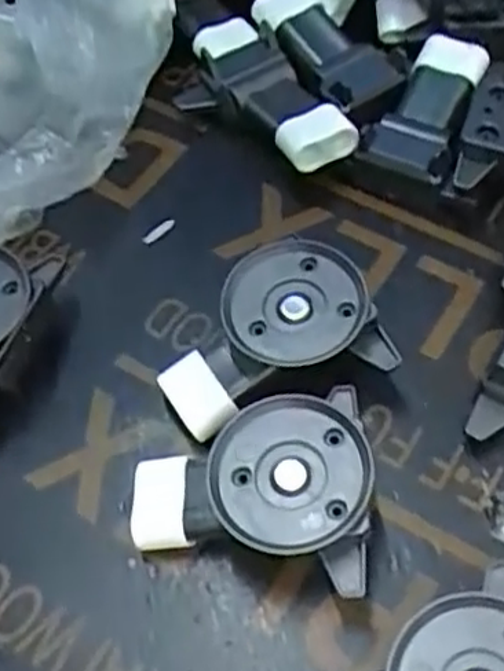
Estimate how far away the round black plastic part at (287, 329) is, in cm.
25.3
